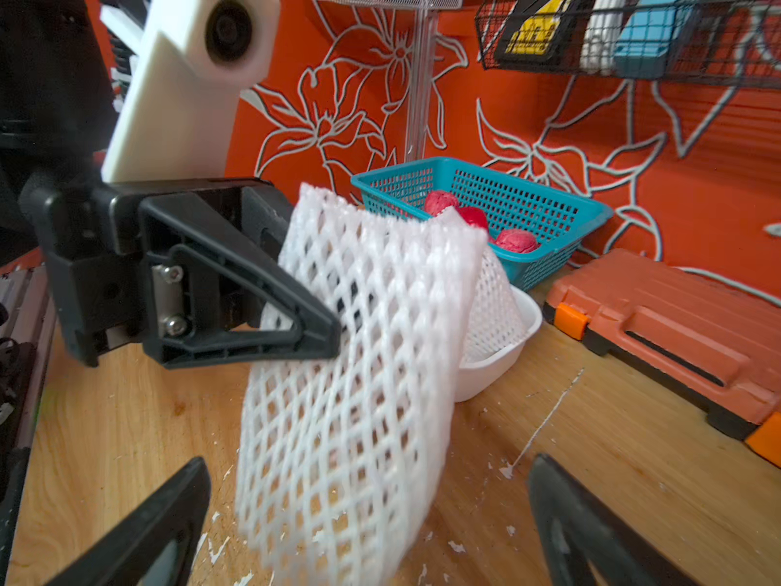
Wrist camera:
- the orange tool case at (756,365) side relative to gripper (left/right): right
- fingertip approach offset of the orange tool case: 18.8 cm
